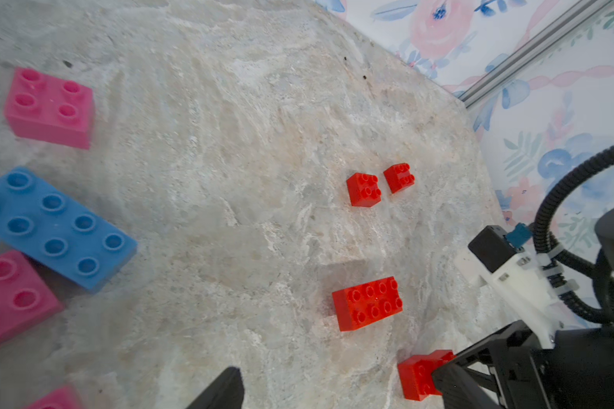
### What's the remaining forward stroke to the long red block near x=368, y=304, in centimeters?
Something like 11.1 cm.

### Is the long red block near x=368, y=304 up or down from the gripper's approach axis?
It's down.

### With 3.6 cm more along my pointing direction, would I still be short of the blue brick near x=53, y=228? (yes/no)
yes

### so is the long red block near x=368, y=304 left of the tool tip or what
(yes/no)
no

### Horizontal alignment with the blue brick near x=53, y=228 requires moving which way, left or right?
Left, no doubt.

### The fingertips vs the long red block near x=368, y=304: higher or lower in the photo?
The fingertips are lower in the photo.

